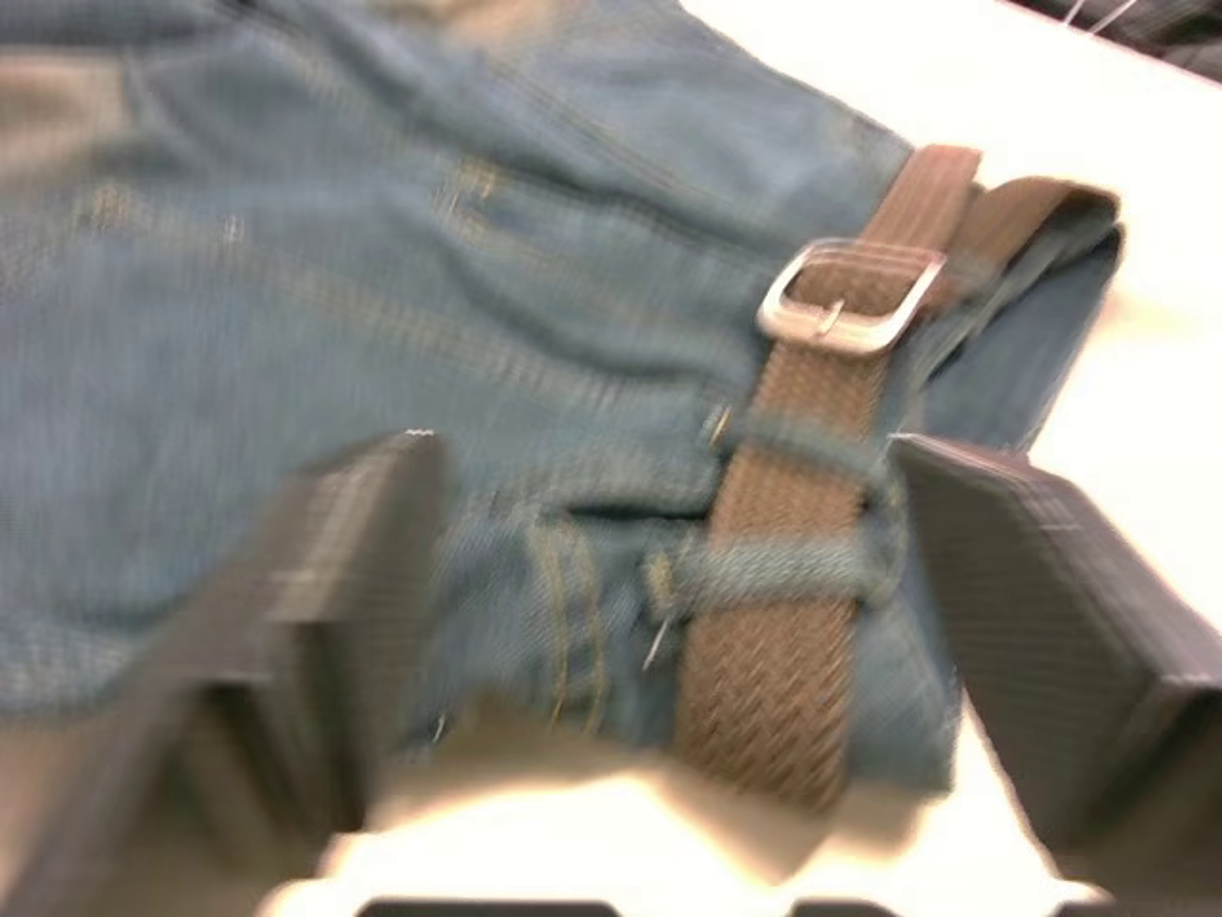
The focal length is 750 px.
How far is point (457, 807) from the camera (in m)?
0.139
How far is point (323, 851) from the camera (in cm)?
7.4
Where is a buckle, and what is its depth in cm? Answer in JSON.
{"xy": [837, 329], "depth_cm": 20.9}
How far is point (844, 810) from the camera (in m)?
0.147
